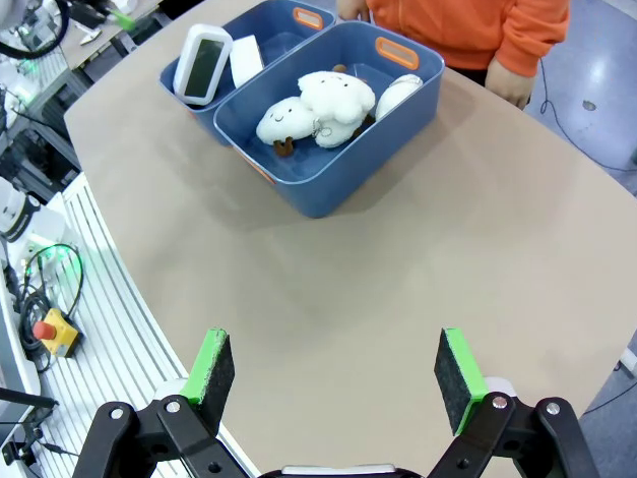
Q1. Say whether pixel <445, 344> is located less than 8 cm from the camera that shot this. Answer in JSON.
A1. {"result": false}

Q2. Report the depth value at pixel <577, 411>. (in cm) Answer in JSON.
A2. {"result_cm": 30.4}

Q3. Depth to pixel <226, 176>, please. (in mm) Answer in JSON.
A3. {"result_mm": 544}

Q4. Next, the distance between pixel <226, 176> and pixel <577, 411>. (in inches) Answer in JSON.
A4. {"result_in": 22.3}

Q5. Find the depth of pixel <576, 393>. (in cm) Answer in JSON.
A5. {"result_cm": 31.4}

